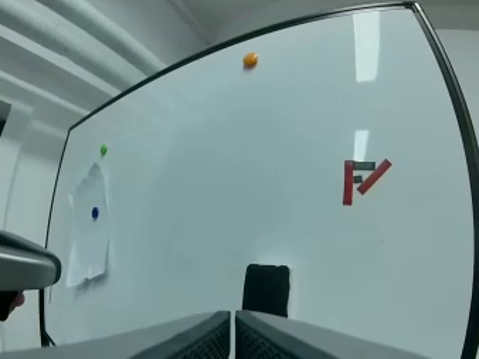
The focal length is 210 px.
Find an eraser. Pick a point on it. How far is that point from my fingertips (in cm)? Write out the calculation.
Where the fingertips would meet: pixel (218, 304), depth ≈ 10.7 cm
Eraser: pixel (267, 288), depth ≈ 26.6 cm
Forward = object depth - fingertip depth = 26.6 - 10.7 = 15.9 cm
Right of the fingertips ≈ 5.3 cm
Down from the fingertips ≈ 5.8 cm
Straight-line distance = √(forward² + right² + down²) = √(15.9² + 5.3² + 5.8²) = 17.7 cm
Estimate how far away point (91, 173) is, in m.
0.545
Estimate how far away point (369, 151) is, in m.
0.239
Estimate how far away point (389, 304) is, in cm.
19.7
